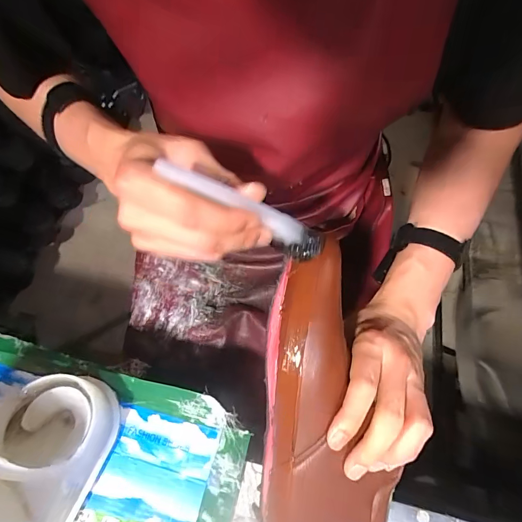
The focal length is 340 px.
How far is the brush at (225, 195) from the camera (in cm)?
23.7
